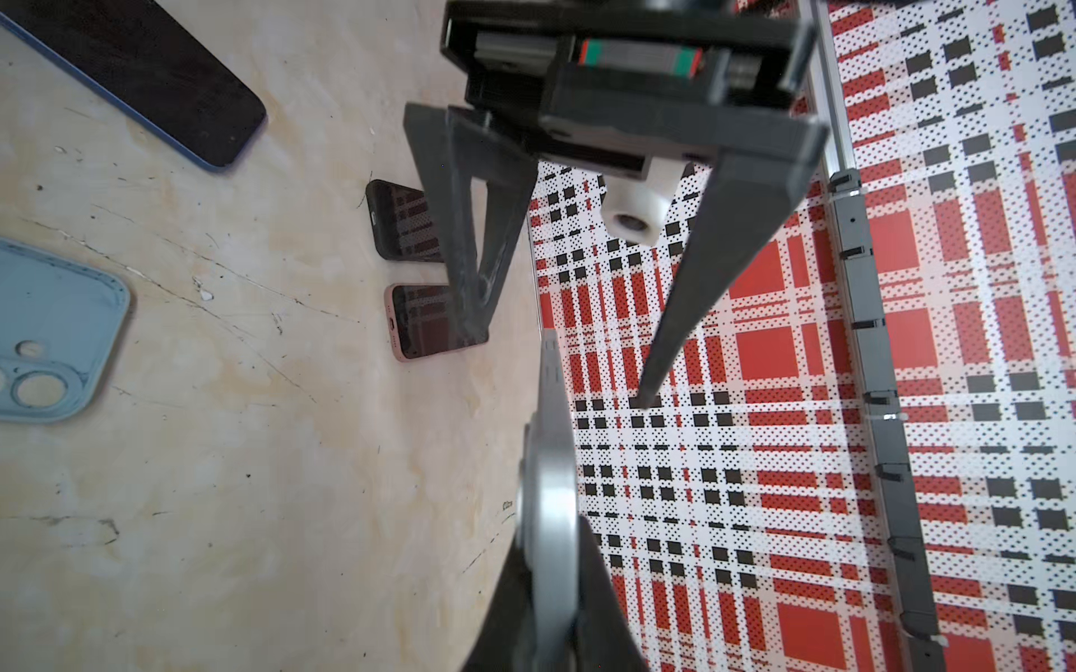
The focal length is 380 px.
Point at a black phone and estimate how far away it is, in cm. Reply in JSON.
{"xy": [423, 334], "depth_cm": 39.3}
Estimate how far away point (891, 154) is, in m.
0.475
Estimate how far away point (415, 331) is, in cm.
38.3
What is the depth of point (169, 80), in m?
0.233
